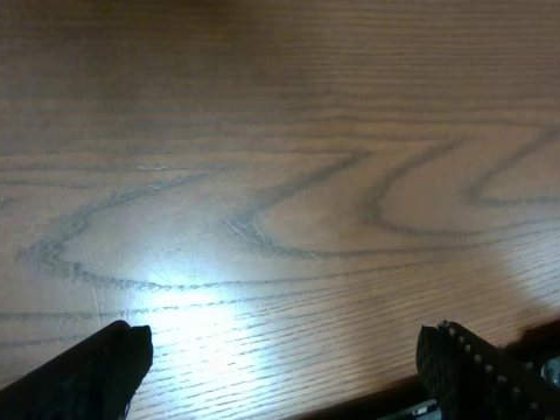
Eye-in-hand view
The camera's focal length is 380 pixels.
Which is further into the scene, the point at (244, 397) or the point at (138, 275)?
point at (244, 397)

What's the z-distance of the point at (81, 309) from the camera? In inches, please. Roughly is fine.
9

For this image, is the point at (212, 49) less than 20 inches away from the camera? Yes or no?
yes

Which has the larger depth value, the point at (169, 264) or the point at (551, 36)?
point at (551, 36)

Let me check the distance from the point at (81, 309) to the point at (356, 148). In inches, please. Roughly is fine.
8

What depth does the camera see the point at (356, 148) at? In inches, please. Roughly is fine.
10

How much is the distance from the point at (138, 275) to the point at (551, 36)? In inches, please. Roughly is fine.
14

